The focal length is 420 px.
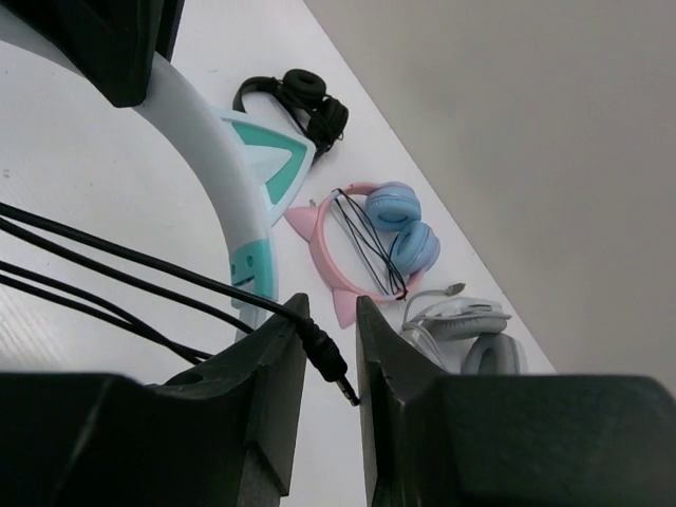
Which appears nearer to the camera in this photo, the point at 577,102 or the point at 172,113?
the point at 172,113

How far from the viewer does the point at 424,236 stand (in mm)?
589

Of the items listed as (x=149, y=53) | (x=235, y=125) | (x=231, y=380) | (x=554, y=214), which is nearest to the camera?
(x=231, y=380)

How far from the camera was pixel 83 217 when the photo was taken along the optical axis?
0.390 metres

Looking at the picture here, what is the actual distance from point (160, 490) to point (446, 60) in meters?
0.765

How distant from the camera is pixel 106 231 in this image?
0.397m

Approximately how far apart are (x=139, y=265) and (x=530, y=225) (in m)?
0.622

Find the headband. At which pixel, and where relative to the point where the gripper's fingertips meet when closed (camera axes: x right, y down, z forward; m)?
(227,169), offset (-0.038, -0.049, 0.004)

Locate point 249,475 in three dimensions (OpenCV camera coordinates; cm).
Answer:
(-1.7, 4.0, 7.3)

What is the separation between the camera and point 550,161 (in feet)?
2.193

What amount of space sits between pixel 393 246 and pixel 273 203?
47.5 centimetres

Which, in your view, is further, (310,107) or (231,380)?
(310,107)

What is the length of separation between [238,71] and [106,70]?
51.1 centimetres

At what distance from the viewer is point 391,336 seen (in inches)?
4.01

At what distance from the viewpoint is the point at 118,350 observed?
362 mm

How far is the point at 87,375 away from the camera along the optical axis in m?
0.034

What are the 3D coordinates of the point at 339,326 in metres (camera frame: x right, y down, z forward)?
(-0.010, 0.096, 0.524)

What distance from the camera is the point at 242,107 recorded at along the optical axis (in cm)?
54.9

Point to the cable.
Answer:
(129,255)
